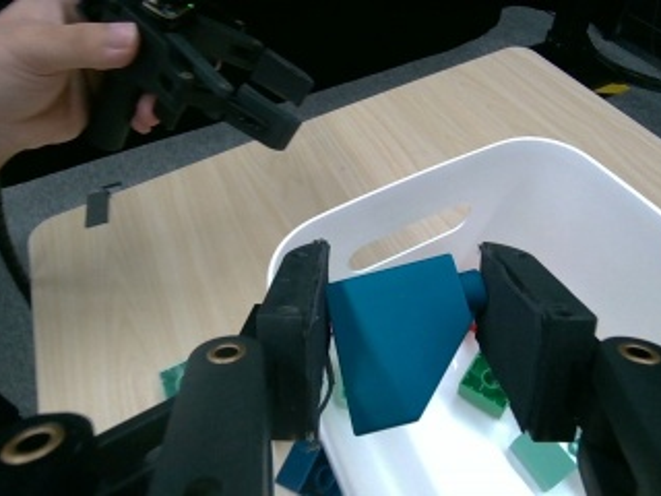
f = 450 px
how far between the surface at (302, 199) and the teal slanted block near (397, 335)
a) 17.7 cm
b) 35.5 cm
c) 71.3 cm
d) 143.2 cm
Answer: b
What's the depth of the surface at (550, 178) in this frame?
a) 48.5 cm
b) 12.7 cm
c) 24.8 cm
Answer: c
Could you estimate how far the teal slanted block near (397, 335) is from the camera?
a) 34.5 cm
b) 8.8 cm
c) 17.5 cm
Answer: b
